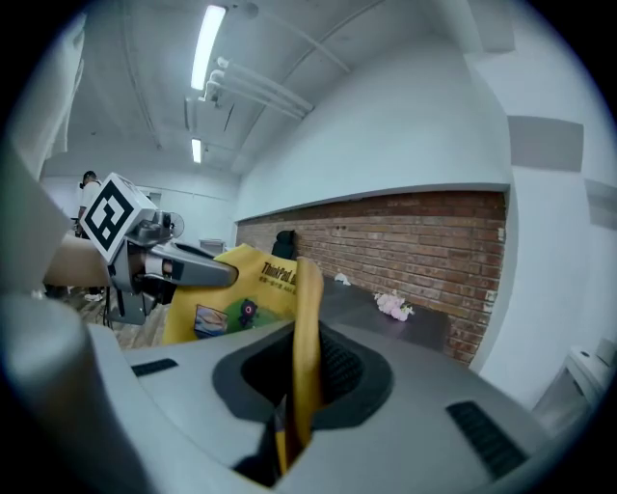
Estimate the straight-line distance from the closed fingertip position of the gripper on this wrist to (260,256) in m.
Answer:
0.098

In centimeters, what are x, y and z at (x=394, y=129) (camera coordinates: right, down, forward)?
(56.0, -77.8, 72.6)

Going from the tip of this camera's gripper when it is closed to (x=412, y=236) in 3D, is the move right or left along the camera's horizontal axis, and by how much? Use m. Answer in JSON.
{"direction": "right", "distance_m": 0.626}

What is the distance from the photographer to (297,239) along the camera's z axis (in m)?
1.719

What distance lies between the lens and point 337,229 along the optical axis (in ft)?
4.093

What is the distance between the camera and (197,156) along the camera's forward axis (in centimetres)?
280.8

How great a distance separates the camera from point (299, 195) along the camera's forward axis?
151.8cm

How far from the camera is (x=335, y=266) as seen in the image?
123.4cm

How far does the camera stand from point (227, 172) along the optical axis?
13.563 feet

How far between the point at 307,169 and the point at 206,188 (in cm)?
415.3

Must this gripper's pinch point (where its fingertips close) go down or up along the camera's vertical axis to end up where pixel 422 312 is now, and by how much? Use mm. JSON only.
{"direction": "down", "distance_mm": 292}

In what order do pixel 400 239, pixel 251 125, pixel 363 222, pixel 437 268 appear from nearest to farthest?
pixel 437 268, pixel 400 239, pixel 363 222, pixel 251 125

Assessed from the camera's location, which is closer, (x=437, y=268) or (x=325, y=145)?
(x=437, y=268)

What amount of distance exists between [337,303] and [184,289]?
681 millimetres

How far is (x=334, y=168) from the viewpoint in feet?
3.755

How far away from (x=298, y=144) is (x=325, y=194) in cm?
104.2

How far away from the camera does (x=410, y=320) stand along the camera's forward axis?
53.0 cm

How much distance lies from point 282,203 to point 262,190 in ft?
3.088

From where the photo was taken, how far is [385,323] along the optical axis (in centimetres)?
51.0

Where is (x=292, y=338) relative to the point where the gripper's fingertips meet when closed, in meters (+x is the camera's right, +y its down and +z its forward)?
(-0.004, 0.004, -0.025)

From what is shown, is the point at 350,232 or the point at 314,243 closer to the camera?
the point at 350,232

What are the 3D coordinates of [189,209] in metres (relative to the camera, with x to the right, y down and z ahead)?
(-3.701, -1.127, 3.598)

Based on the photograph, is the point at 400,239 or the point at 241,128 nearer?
the point at 400,239

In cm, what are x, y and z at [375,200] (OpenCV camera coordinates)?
(47.9, -34.3, 98.9)

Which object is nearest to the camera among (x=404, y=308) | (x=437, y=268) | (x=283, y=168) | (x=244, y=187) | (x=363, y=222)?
(x=404, y=308)

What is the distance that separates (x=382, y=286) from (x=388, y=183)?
65.7 centimetres

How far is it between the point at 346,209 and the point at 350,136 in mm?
634
